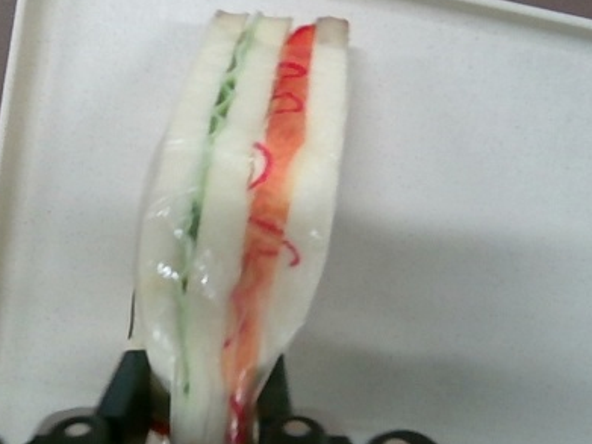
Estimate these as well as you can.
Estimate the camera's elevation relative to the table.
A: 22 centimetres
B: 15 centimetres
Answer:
A
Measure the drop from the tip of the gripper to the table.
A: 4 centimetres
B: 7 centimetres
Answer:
B
